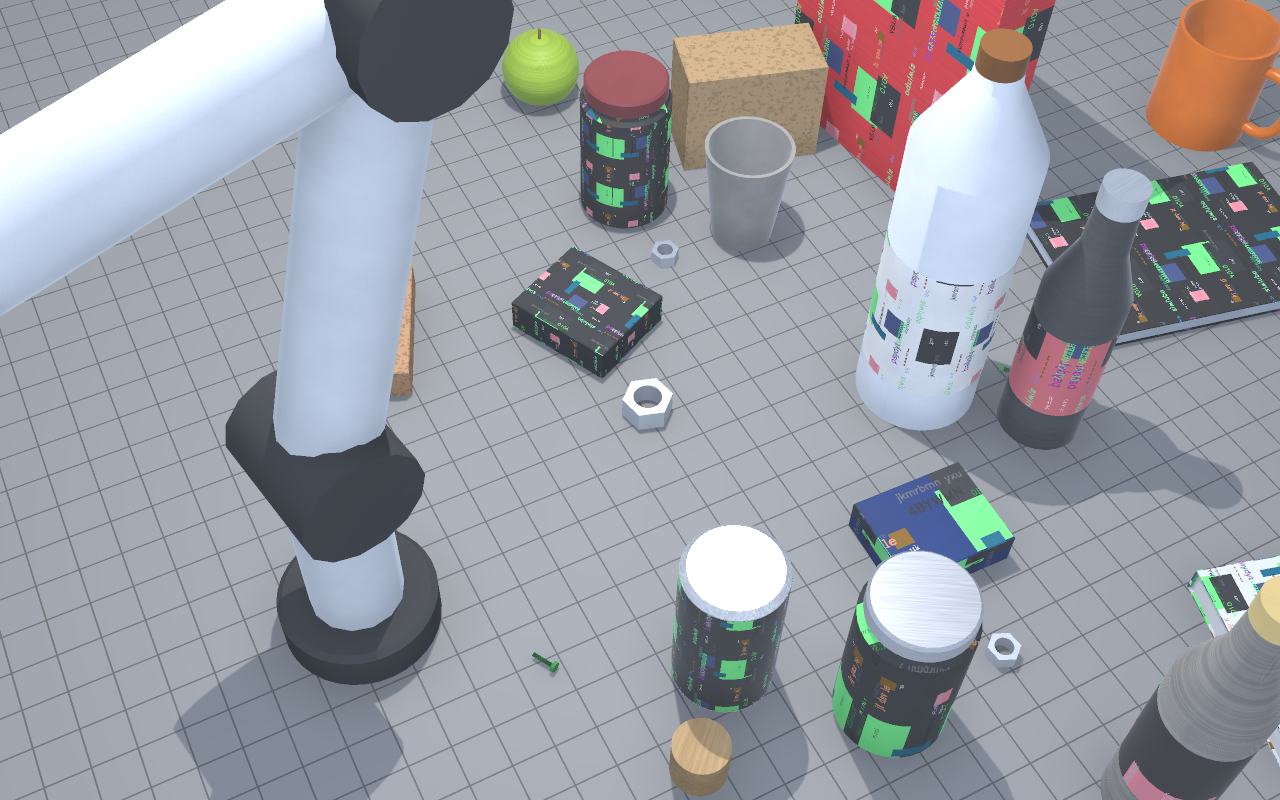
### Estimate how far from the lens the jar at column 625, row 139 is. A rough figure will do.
110 centimeters

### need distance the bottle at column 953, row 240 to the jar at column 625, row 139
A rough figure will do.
30 centimeters

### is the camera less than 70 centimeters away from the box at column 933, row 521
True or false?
False

